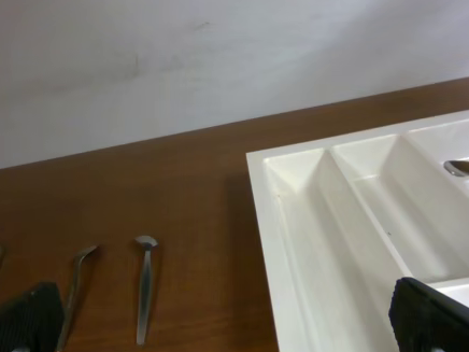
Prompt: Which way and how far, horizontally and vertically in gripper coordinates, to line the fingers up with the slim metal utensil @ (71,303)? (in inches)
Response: Go 6.0 in to the left and 7.3 in down.

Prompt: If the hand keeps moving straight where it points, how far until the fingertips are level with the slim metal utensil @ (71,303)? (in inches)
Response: 6.9 in ahead.

